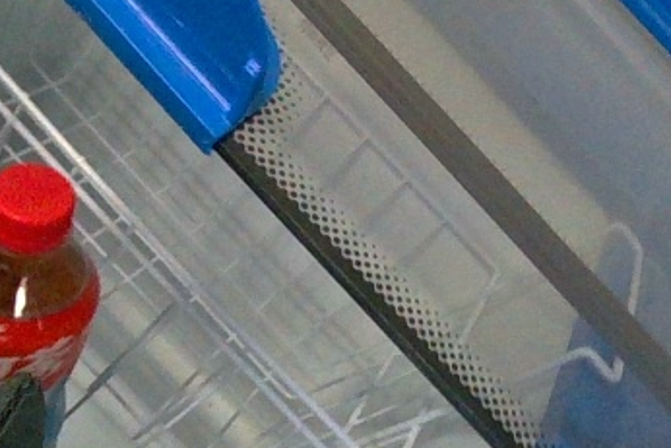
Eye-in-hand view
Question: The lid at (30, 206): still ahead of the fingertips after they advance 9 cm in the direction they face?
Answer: yes

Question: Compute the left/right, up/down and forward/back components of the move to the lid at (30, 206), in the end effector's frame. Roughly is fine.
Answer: Go 10 cm left, 6 cm down and 16 cm forward.

